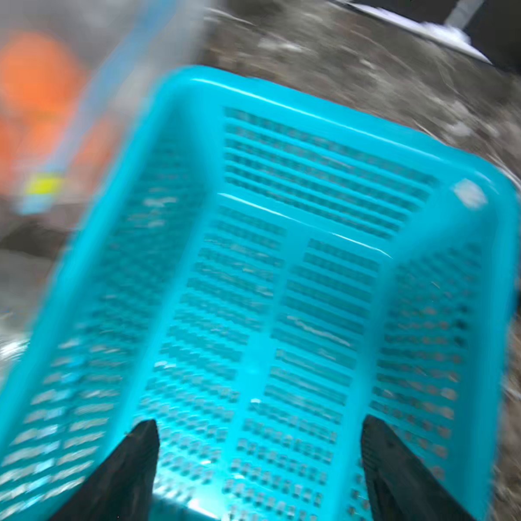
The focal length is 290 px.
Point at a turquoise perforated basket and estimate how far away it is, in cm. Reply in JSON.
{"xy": [294, 104], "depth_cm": 21.2}
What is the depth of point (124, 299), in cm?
22.0
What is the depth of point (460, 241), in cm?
22.3
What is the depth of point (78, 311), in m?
0.181
